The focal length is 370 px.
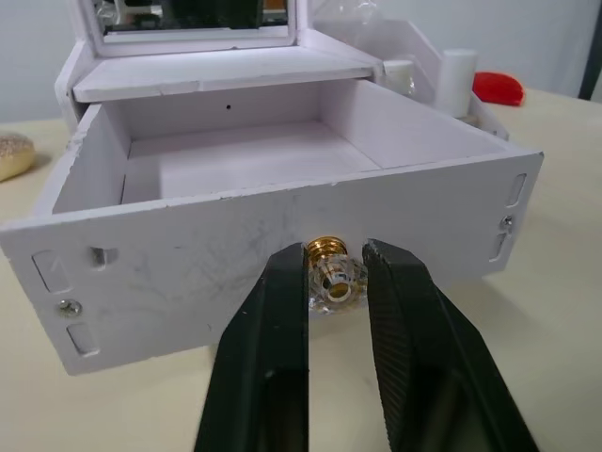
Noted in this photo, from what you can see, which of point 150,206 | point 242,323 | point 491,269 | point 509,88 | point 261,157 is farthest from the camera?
point 509,88

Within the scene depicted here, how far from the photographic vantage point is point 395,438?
2.71 inches

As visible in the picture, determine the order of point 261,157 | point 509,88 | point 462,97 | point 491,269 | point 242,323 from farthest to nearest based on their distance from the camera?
point 509,88 > point 462,97 > point 261,157 > point 491,269 > point 242,323

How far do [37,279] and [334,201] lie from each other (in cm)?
7.7

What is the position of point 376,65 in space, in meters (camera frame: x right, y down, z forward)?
(0.044, -0.092, 0.213)

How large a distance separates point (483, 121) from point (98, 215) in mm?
285

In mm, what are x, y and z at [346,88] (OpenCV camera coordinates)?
(29, -86, 232)

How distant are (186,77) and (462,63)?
194 mm

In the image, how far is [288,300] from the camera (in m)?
0.070

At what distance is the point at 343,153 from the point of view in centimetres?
22.5

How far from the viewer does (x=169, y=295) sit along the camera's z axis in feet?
0.333

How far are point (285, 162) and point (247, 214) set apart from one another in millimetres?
123

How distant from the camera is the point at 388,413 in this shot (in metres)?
0.072

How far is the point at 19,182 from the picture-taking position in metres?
0.376

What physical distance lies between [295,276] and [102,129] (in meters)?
0.134

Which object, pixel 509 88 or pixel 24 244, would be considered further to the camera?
pixel 509 88

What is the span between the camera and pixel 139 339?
0.105 m

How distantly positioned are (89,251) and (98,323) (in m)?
0.022

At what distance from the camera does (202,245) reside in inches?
3.80

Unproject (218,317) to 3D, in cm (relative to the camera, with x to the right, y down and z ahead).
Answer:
(-2.4, 2.7, 10.8)

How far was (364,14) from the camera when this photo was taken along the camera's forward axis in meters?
0.355

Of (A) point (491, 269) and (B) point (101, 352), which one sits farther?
(A) point (491, 269)

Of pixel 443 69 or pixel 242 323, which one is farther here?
pixel 443 69
